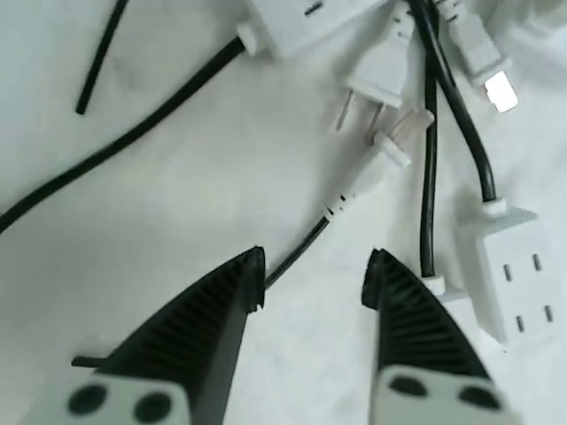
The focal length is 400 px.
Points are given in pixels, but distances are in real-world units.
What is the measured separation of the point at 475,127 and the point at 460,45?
0.03 m

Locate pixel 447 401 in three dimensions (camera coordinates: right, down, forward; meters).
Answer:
(0.030, 0.035, 0.073)

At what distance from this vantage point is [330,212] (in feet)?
0.55

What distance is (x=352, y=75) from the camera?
0.478 ft

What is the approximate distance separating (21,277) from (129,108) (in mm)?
82

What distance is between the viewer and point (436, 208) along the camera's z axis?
0.17 meters

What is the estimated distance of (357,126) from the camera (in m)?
0.16

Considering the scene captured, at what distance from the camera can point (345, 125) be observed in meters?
0.16

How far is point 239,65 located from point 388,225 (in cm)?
8.8

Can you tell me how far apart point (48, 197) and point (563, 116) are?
0.21 m

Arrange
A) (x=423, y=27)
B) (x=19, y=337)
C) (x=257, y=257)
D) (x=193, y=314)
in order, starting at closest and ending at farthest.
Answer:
(x=193, y=314), (x=257, y=257), (x=423, y=27), (x=19, y=337)

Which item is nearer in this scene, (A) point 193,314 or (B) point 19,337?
(A) point 193,314

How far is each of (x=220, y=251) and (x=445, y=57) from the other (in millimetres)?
115

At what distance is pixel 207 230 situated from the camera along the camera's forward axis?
165 mm

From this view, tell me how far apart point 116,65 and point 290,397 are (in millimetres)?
155

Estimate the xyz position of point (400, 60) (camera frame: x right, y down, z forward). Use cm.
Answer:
(4.4, -5.2, 14.4)

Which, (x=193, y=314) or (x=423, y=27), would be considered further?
(x=423, y=27)

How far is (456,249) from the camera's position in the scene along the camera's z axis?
17.1 centimetres

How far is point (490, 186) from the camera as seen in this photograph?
0.16 m

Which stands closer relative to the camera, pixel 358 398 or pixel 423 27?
pixel 423 27

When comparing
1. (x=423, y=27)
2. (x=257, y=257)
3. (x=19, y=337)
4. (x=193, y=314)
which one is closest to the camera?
(x=193, y=314)

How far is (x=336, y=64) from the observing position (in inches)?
6.18

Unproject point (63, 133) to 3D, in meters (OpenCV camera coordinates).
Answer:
(-0.083, -0.029, 0.156)
